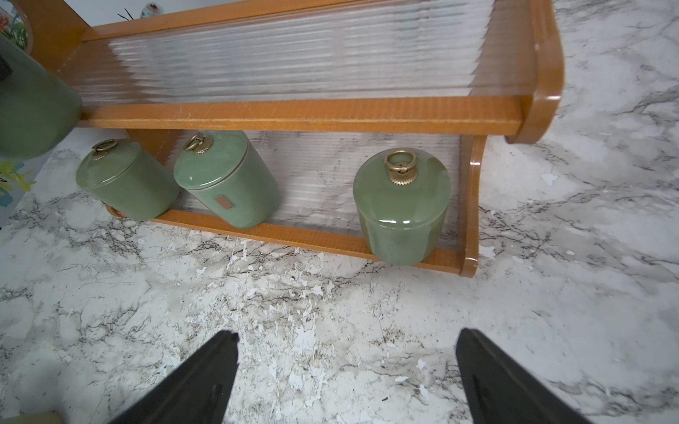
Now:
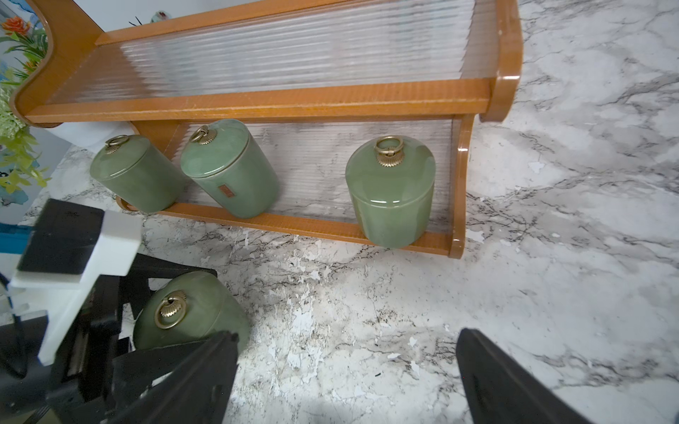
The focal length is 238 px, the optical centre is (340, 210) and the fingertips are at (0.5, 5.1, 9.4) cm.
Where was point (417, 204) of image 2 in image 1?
[430, 225]
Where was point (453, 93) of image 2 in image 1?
[480, 113]
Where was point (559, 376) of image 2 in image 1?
[576, 404]
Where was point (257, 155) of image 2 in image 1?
[256, 164]
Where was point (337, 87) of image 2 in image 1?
[348, 99]
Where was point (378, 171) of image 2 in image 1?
[389, 189]
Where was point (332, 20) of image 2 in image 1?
[334, 21]
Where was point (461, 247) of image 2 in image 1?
[475, 266]
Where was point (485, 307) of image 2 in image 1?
[497, 328]
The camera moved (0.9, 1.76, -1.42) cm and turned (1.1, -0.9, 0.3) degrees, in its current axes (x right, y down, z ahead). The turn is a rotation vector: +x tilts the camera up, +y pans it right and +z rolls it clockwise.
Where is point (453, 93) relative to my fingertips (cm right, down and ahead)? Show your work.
Match in image 1: (480, 113)
Lens distortion: small
With the camera's turn undone = (480, 113) rotated by (-1.1, 0.9, -0.3) degrees = (483, 117)
Disparity in x = 483 − 453 = 30 px
Pixels from centre = 483 − 340 = 143 px
Depth = (focal length × move right − pixels from centre × move ahead) / disparity = (238 × 0.9 − 143 × (-1.42)) / 30 = (214.2 − (-203.06)) / 30 = 417.26 / 30 = 13.9 cm
Right of the camera ≈ 6.6 cm
Down from the camera ≈ -6.4 cm
From the fingertips = (right, down, depth) − fingertips = (6.6, -6.4, 13.9) − (0.5, 5.1, 9.4) = (6.1, -11.5, 4.5) cm
Between the fingers? no
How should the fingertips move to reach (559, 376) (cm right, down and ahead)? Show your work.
Match in image 1: (576, 404)
Lens distortion: small
With the camera's turn undone = (576, 404) rotated by (-1.1, 0.9, -0.3) degrees = (589, 414)
Disparity in y = 414 − 376 = 38 px
Pixels from centre = 414 − 210 = 204 px
Depth = (focal length × move down − pixels from centre × move ahead) / disparity = (238 × 1.76 − 204 × (-1.42)) / 38 = (418.88 − (-289.68)) / 38 = 708.56 / 38 = 18.6 cm
Right of the camera ≈ 17.2 cm
Down from the camera ≈ 12.1 cm
From the fingertips = (right, down, depth) − fingertips = (17.2, 12.1, 18.6) − (0.5, 5.1, 9.4) = (16.7, 7.0, 9.2) cm
Between the fingers? no
